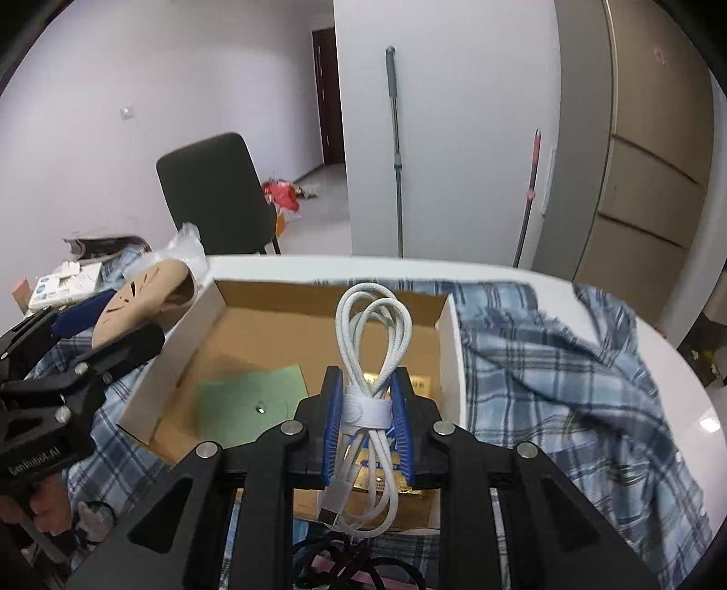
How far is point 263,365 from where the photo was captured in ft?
0.761

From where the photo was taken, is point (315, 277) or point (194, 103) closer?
point (315, 277)

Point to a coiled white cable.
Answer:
(370, 359)

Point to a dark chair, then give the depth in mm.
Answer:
[214, 195], 848 mm

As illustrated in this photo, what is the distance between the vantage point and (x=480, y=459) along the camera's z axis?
0.202 feet

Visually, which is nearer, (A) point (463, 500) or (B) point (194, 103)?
(A) point (463, 500)

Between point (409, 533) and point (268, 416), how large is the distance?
0.132m

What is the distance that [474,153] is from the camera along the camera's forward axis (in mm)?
997

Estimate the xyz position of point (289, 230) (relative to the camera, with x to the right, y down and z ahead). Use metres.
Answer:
(-0.610, -0.607, 2.222)

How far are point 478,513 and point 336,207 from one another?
8.732 feet

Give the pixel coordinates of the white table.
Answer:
(500, 272)

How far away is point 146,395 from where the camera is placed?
0.172 m

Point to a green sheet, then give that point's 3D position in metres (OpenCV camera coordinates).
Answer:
(250, 409), at (-0.087, 0.082, 0.193)

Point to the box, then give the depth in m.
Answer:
(282,331), 0.260 m

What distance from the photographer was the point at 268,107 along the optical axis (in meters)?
2.234

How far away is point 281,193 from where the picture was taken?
220.6 cm

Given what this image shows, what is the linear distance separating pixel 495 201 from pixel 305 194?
212.2 cm

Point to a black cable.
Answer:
(346, 563)

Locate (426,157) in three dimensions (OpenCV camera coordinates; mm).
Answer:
(277, -630, 1072)

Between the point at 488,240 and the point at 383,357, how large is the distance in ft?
3.991

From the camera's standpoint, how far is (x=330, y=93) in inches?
119.02

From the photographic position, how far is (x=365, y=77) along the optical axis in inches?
35.19

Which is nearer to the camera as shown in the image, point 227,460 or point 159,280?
point 227,460
